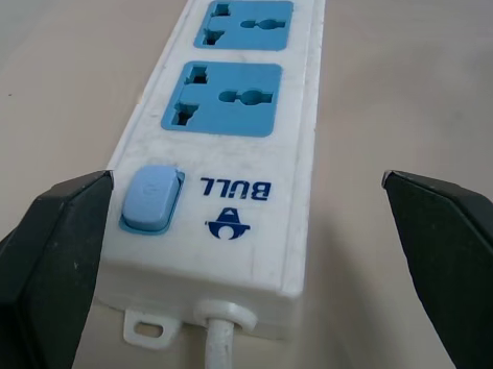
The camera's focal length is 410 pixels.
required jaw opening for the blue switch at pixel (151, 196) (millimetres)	12
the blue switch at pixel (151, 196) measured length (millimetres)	18
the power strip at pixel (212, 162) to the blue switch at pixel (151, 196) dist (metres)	0.019
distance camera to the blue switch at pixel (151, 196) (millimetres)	98
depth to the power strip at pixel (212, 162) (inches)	4.2
